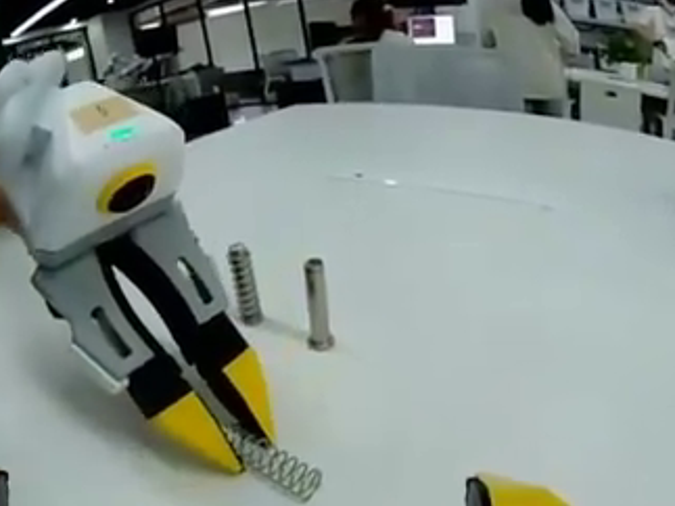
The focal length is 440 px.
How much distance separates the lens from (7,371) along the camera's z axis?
10.12 inches

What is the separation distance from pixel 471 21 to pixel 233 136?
297.6cm

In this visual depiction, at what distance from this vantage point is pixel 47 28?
459.9cm

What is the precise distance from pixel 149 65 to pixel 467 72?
456.1cm

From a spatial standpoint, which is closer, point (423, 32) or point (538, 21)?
point (538, 21)

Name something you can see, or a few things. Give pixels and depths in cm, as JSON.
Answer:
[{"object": "bare metal pin", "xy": [320, 302], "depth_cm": 26.2}, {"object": "spring", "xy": [274, 463], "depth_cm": 19.2}]

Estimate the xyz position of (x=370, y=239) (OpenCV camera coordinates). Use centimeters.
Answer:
(3.2, -1.3, 41.5)

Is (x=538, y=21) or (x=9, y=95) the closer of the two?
(x=9, y=95)

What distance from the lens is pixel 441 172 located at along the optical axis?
589mm

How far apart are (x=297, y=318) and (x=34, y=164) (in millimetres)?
209

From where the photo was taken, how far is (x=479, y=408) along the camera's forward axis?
0.735 ft

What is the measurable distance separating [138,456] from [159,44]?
17.272 ft

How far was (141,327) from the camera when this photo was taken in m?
0.19

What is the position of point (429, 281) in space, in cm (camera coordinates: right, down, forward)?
(7.3, 2.1, 34.3)

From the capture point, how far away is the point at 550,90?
90.08 inches

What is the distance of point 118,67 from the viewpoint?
463.6cm

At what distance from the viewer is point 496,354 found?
262 millimetres

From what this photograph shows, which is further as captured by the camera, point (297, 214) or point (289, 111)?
point (289, 111)
